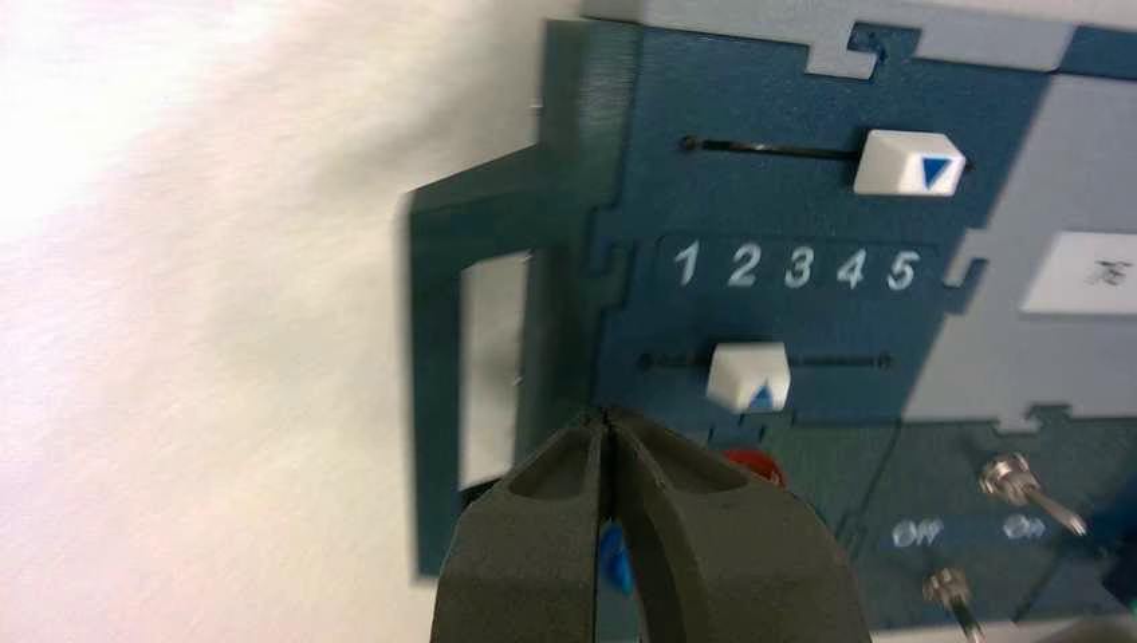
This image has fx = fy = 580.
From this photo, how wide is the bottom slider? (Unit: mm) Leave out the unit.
19
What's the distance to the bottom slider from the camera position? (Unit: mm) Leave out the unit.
140
